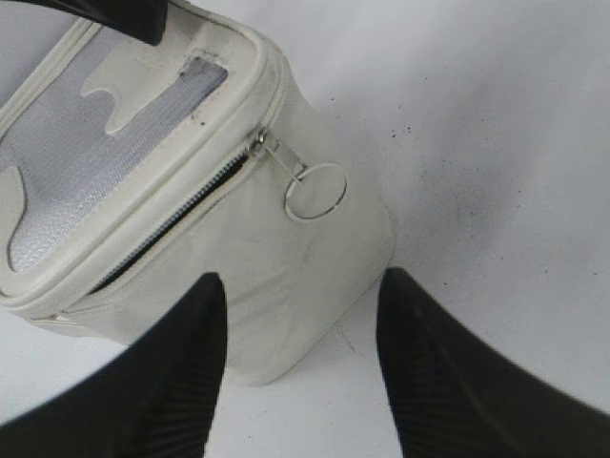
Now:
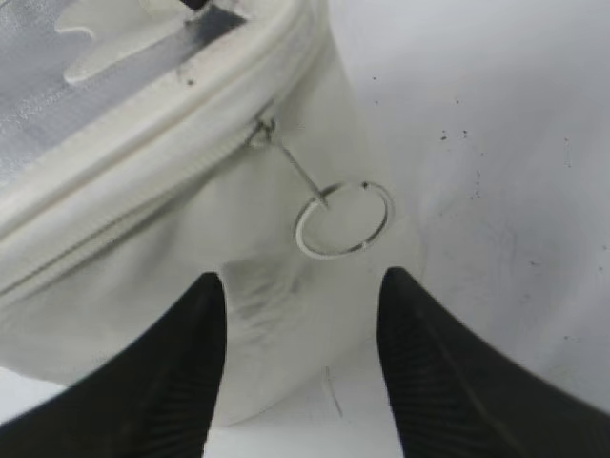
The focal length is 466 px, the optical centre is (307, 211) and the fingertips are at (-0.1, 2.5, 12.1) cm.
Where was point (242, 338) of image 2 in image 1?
[274, 299]
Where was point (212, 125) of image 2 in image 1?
[221, 146]
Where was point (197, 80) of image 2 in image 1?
[207, 121]
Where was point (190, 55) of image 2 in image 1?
[197, 104]
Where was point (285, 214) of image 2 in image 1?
[278, 197]
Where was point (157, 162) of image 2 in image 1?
[192, 175]
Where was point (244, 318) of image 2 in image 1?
[273, 285]
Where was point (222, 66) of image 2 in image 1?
[221, 109]
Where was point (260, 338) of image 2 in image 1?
[287, 298]
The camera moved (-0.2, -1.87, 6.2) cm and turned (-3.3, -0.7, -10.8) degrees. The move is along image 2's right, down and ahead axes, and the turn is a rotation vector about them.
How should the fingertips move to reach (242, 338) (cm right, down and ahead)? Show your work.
Match in image 1: (274, 299)
Lens distortion: small
Without the rotation = (274, 299) rotated by (3.3, 0.7, 10.8) degrees = (267, 264)
Parallax in y = 264 - 338 = -74 px
Pixels from centre = 264 - 211 = 53 px
Depth = (focal length · move down - pixels from centre · move ahead) / parallax = (466 · (-1.87) - 53 · 6.2) / (-74) = (-871.42 - 328.6) / (-74) = -1200.02 / (-74) = 16.2 cm
Right of the camera = (x - centre x) · depth / focal length = (242 - 307) · 16.2 / 466 = -2.3 cm
Down from the camera = (y - centre y) · depth / focal length = (338 - 211) · 16.2 / 466 = 4.4 cm
Offset = (right, down, depth) - fingertips = (-2.3, 4.4, 16.2) - (-0.1, 2.5, 12.1) = (-2.2, 1.9, 4.1) cm
If I closed now, would that point be between the fingertips? no
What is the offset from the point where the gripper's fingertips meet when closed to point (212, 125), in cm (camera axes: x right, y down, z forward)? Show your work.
Match in image 1: (221, 146)
Lens distortion: small
Without the rotation = (221, 146) rotated by (3.3, 0.7, 10.8) degrees = (242, 104)
Parallax in x = 242 - 212 = 30 px
Pixels from centre = 242 - 307 = -65 px
Depth = (focal length · move right - pixels from centre · move ahead) / parallax = (466 · (-0.2) - (-65) · 6.2) / 30 = (-93.2 - (-403)) / 30 = 309.8 / 30 = 10.3 cm
Right of the camera = (x - centre x) · depth / focal length = (212 - 307) · 10.3 / 466 = -2.1 cm
Down from the camera = (y - centre y) · depth / focal length = (125 - 211) · 10.3 / 466 = -1.9 cm
Offset = (right, down, depth) - fingertips = (-2.1, -1.9, 10.3) - (-0.1, 2.5, 12.1) = (-2.0, -4.4, -1.8) cm
If I closed now, would that point be between the fingertips? no
